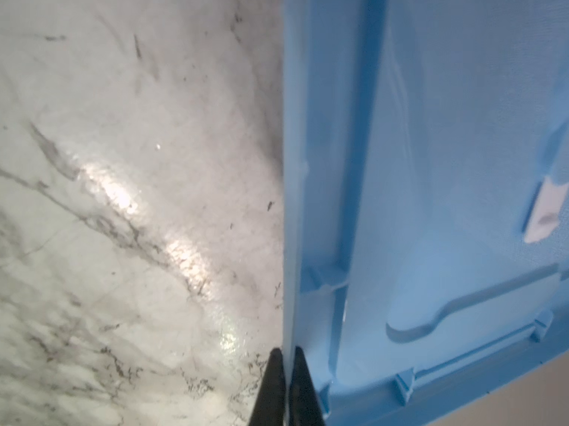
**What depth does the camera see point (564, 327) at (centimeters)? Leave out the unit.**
17.9

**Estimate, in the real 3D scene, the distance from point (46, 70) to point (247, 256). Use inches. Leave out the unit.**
4.1

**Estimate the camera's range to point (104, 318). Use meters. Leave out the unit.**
0.134

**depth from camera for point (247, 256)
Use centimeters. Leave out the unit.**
13.5

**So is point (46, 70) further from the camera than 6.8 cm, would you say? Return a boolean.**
True

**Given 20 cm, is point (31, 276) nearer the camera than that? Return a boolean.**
True

